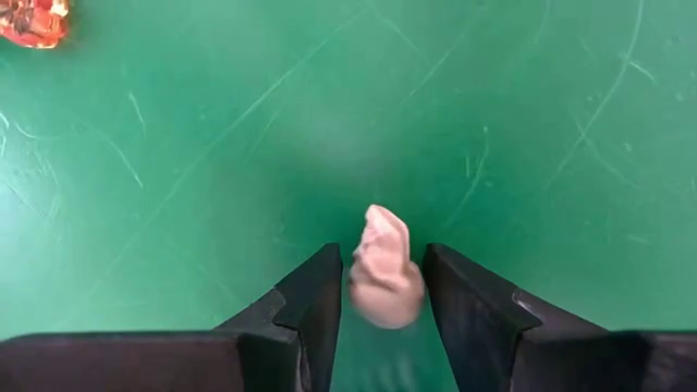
Determine whether the point at 337,108 is positioned at a distance of less than 20 centimeters from the camera.
(A) No (B) Yes
(B) Yes
Determine the distance from the point at 460,207 to the point at 3,207.
(A) 4.1 centimeters (B) 8.1 centimeters (C) 16.2 centimeters (D) 32.2 centimeters
(C) 16.2 centimeters
Range to the point at 377,286?
(A) 14.0 centimeters (B) 9.5 centimeters
(B) 9.5 centimeters
Range to the point at 9,230?
(A) 101.4 centimeters (B) 13.0 centimeters (C) 51.1 centimeters (D) 25.8 centimeters
(B) 13.0 centimeters
depth from camera for the point at 53,183
(A) 26.6 centimeters (B) 12.3 centimeters
(B) 12.3 centimeters
What depth does the camera see the point at 46,327 at?
(A) 13.0 centimeters (B) 28.6 centimeters
(A) 13.0 centimeters
Could you work out the distance between the point at 337,108 and the point at 9,230?
(A) 6.3 centimeters (B) 13.3 centimeters
(B) 13.3 centimeters
